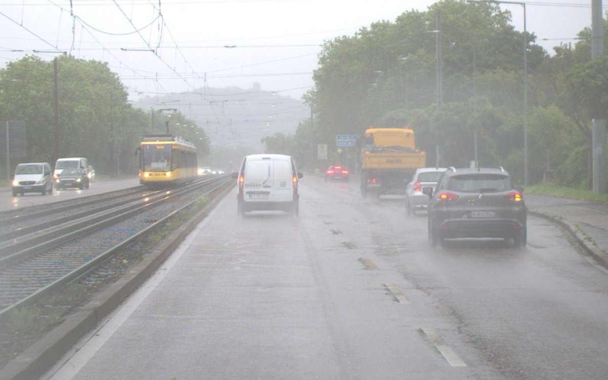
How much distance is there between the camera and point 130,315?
18204 millimetres

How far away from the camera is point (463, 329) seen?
17.2m

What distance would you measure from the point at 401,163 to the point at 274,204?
2299 centimetres

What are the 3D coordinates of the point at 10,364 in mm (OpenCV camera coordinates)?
(-2456, 1445, 14478)

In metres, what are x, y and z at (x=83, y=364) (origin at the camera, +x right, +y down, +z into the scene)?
(-1.75, 1.37, 13.72)

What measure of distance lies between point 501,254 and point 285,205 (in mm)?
17937

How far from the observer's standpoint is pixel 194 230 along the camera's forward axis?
45811 millimetres

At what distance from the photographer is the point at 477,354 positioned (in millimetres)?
14945

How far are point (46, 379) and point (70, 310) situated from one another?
8099 mm

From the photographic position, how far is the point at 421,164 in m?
70.3

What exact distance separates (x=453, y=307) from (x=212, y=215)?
33.6m

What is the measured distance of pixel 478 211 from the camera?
30401 mm

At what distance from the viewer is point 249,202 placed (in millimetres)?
47904

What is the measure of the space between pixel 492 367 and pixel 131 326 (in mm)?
4470

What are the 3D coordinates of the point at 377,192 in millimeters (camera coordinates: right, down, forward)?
(3047, 75, 71062)

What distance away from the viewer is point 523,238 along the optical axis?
30.4 meters

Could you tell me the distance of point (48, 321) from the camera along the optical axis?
739 inches
